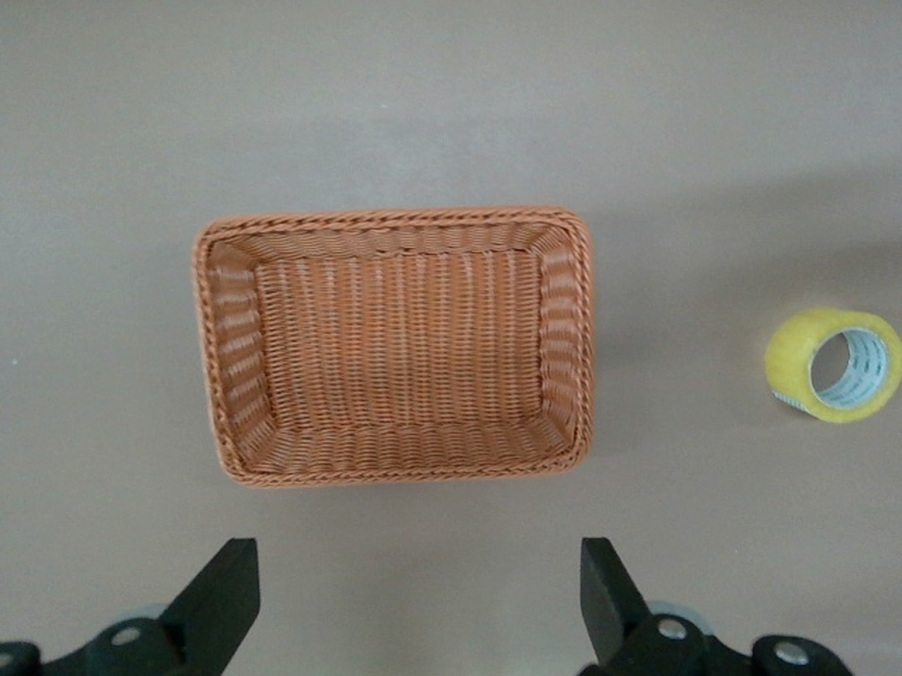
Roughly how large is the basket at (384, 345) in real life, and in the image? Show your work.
Physical size: about 34.1 cm
Edges: (203, 353), (591, 337)
Size in pixels = sqrt((591 - 203)^2 + (353 - 337)^2) = 388 px
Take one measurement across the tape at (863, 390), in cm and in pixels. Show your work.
Physical size: about 11.1 cm
Edges: (833, 309), (833, 421)
Size in pixels = 421 - 309 = 112 px
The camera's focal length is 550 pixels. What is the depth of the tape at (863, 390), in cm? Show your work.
Distance from the camera = focal length * physical size / size in pixels = 550 * 11.1 / 112 = 54.5 cm
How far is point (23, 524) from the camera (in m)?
0.552
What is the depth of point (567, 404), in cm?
51.4
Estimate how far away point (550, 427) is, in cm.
53.7
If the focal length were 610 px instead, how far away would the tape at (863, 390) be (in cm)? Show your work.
Distance from the camera = focal length * physical size / size in pixels = 610 * 11.1 / 112 = 60.5 cm
